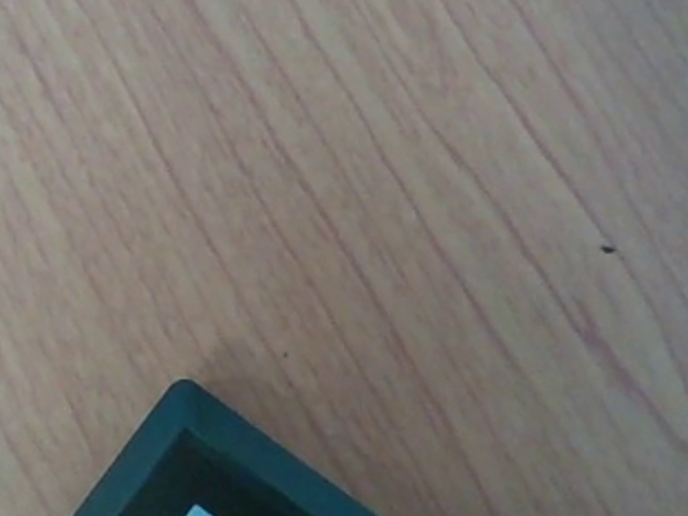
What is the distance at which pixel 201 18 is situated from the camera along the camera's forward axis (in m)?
0.159

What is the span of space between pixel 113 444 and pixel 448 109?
83 mm

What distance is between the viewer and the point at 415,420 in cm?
14.5

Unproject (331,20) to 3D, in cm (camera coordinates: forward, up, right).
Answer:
(16.2, 4.3, -0.3)

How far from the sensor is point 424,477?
0.143 m

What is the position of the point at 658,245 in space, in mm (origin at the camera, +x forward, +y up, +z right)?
(157, 2, 53)

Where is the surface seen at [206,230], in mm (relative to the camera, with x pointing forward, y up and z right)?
(149, 5, -24)

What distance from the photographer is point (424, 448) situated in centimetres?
14.4

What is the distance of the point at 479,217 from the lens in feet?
0.509

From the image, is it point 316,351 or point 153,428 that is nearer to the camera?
point 153,428

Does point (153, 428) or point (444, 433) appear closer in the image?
point (153, 428)

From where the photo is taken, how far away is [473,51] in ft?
0.534

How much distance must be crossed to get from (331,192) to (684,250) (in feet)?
0.200

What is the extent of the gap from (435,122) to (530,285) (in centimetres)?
3.3

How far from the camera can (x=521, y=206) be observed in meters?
0.156

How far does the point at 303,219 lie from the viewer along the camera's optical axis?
15.2 cm

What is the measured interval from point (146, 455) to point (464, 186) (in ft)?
0.237

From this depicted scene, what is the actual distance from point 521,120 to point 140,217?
0.228 ft

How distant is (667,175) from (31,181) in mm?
111

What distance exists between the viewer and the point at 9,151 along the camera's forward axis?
149mm
